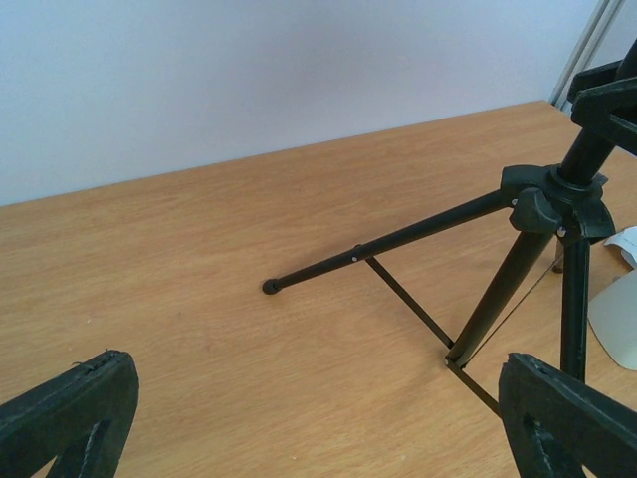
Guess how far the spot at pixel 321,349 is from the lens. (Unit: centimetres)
Roughly 42.5 cm.
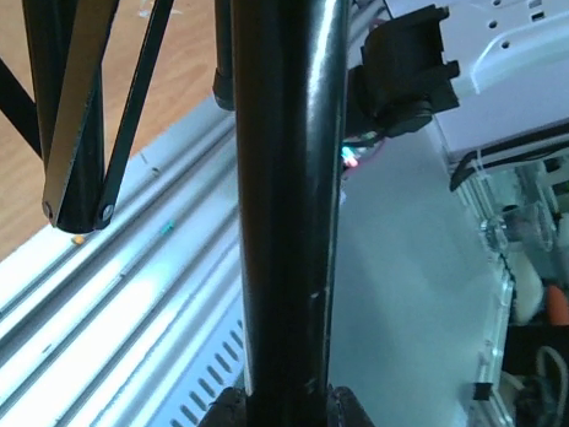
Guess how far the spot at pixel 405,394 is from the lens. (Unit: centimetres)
Roughly 53.7 cm.
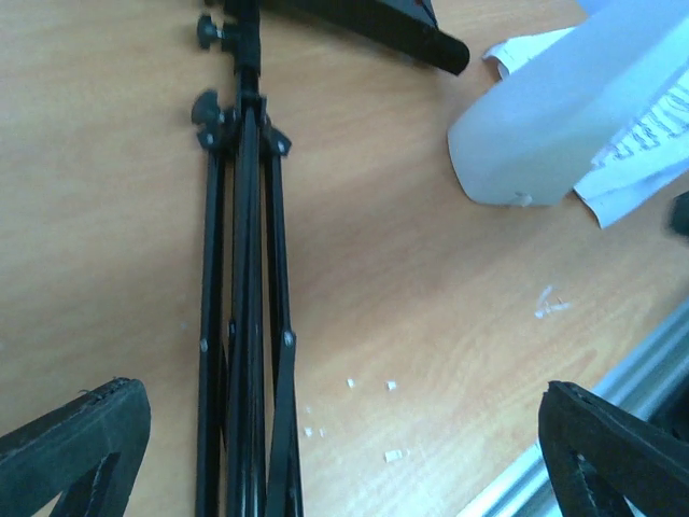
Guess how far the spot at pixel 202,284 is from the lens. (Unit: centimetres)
Roughly 27.7 cm.
